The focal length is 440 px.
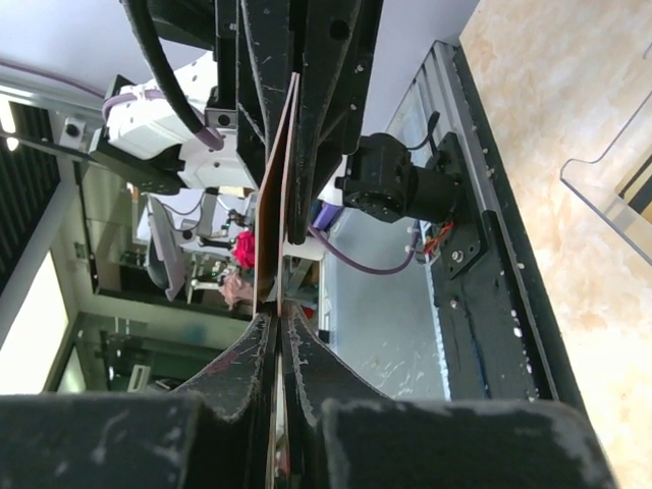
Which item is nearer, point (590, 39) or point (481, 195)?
point (590, 39)

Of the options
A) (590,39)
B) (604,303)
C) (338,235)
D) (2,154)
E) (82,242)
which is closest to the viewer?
(604,303)

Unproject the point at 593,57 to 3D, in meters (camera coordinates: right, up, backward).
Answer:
(0.227, 0.160, -0.392)

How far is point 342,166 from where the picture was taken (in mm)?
501

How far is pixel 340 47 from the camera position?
0.552 ft

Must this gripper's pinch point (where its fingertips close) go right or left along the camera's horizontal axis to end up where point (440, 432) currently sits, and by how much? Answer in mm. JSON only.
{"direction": "right", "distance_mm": 24}

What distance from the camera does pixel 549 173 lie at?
417 mm

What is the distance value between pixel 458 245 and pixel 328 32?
15.43 inches

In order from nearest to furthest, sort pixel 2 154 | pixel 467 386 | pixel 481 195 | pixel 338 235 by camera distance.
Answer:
1. pixel 467 386
2. pixel 481 195
3. pixel 338 235
4. pixel 2 154

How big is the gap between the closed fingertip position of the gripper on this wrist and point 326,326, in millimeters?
837

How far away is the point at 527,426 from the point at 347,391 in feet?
0.15

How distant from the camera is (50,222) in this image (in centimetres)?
425.0

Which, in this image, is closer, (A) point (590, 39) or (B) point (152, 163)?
(A) point (590, 39)

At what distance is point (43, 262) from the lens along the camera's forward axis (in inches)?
166.83

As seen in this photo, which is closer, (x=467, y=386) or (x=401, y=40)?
(x=467, y=386)

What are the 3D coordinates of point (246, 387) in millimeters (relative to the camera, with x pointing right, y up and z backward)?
(-14, -25, -76)

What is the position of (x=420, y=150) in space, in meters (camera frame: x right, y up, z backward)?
(0.142, 0.144, -0.686)

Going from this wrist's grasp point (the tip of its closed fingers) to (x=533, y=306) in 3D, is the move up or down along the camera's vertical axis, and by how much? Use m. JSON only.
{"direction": "down", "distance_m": 0.034}

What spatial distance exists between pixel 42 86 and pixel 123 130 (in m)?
0.50

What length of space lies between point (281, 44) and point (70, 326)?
225.29 inches

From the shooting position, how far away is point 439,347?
1.704 ft

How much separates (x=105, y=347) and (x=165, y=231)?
4944mm

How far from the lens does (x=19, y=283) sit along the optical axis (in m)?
3.87

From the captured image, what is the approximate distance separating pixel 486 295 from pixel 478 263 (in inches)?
1.59

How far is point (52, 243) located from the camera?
4.43 m

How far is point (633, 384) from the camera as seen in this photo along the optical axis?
0.988 feet

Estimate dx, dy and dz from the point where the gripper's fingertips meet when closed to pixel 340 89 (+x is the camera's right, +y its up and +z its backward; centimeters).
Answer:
(2.2, 9.2, -5.2)
